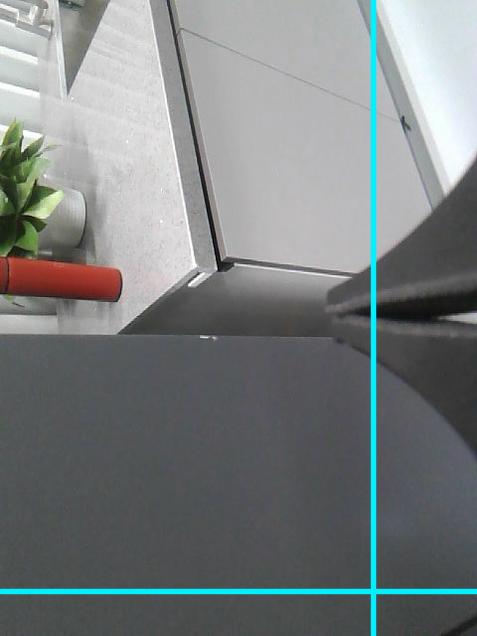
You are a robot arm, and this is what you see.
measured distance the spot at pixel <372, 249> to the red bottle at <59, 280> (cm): 60.7
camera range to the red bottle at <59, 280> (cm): 84.2
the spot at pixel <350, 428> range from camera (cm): 74.5
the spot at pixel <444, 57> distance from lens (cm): 130.4
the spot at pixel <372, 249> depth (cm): 99.1
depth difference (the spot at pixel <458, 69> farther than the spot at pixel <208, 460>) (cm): 67.2
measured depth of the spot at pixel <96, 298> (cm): 90.1
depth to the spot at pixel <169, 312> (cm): 86.6
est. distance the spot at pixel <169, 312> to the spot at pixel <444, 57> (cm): 105.7
